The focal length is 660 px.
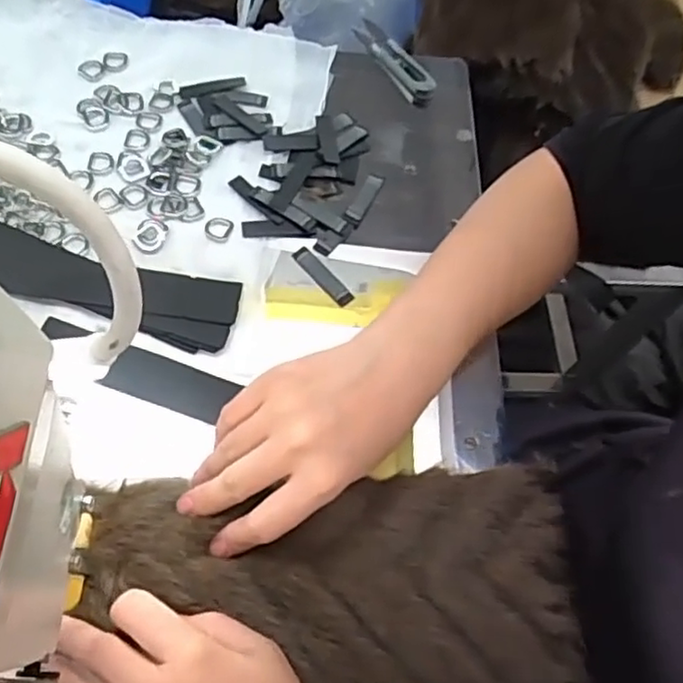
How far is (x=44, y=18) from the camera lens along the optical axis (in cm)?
50.4

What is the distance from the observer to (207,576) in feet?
1.096

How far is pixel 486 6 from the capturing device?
1.902ft

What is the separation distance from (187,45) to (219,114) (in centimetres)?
7.8

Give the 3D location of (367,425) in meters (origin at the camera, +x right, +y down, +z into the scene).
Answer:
(0.012, 0.040, 0.321)

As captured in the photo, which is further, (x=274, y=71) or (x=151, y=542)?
(x=274, y=71)

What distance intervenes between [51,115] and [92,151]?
0.045 metres

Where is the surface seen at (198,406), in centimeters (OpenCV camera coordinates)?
(-8.6, 3.9, 39.0)

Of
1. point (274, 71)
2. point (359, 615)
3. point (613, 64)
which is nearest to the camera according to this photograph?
point (359, 615)

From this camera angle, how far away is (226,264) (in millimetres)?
426

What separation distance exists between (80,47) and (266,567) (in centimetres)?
42.0

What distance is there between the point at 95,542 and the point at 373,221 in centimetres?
27.5

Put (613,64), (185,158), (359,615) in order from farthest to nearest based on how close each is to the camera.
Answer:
1. (613,64)
2. (185,158)
3. (359,615)

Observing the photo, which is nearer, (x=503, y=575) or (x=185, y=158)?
(x=503, y=575)

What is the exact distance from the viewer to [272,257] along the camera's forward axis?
0.435 m

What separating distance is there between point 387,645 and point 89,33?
1.589 ft

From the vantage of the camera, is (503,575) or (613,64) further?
(613,64)

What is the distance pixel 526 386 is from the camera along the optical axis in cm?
112.4

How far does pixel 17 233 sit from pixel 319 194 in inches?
7.99

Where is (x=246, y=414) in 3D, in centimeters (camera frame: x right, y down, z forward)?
(-4.8, 3.7, 33.2)

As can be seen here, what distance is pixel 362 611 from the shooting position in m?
0.330

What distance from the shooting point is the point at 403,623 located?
1.086 ft

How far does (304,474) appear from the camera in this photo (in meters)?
0.310
